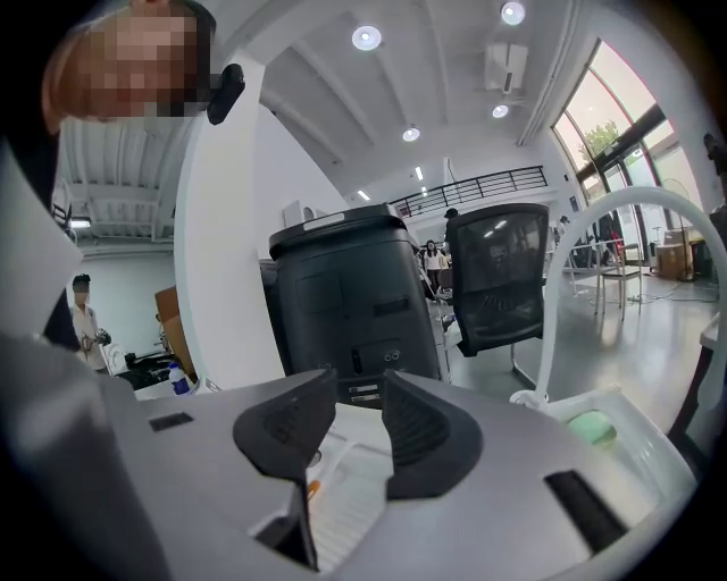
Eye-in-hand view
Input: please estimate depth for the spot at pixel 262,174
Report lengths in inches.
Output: 63.9 inches.
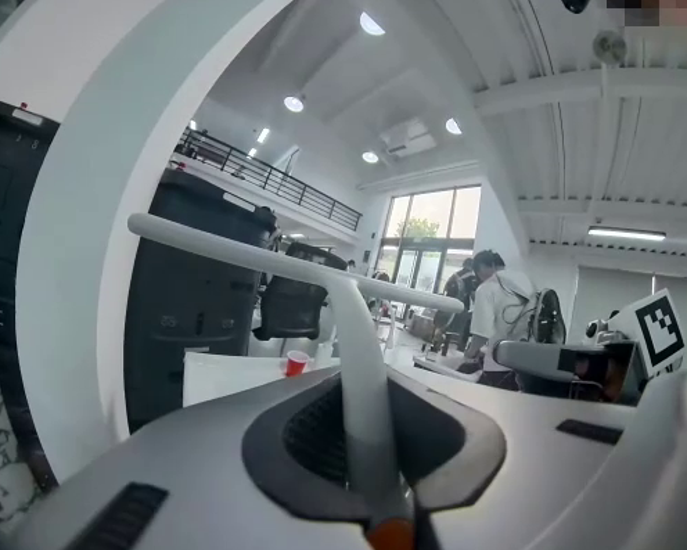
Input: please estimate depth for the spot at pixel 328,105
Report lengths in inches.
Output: 180.8 inches.
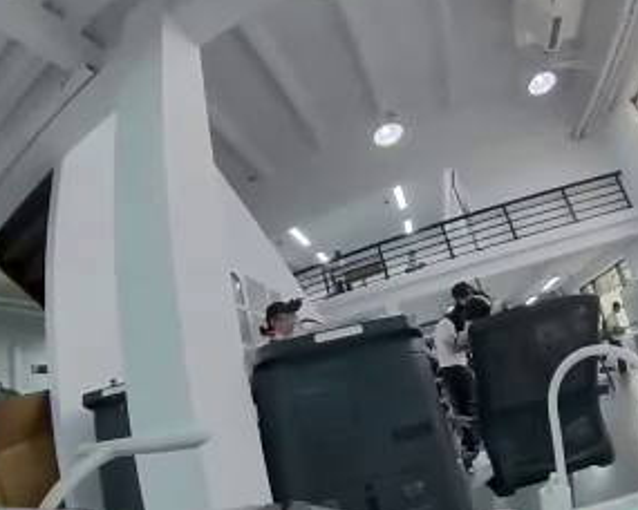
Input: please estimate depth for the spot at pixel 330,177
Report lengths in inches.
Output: 266.9 inches.
